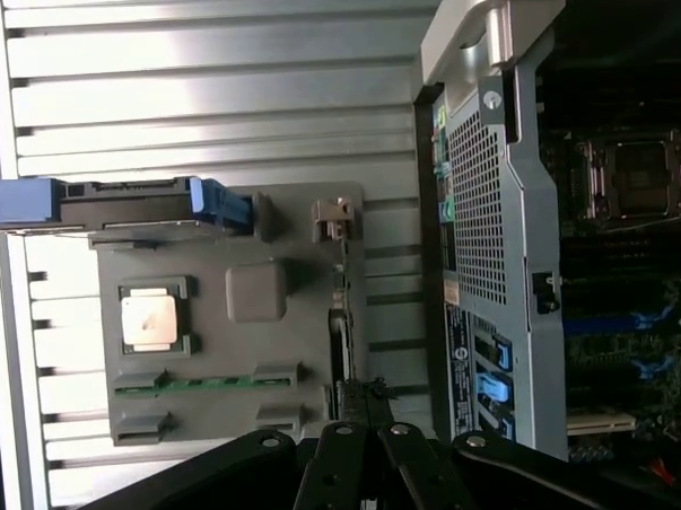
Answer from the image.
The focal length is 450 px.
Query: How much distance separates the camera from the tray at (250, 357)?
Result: 36.7 centimeters or so.
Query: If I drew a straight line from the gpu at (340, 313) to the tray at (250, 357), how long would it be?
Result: The distance is about 11.1 centimeters.
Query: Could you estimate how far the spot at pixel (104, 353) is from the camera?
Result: Around 36.5 centimeters.
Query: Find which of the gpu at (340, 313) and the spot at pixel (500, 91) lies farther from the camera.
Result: The gpu at (340, 313) is the farther one.
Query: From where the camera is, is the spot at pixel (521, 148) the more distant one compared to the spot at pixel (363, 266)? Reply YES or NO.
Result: NO
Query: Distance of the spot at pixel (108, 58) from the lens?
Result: About 36.9 centimeters from the camera.
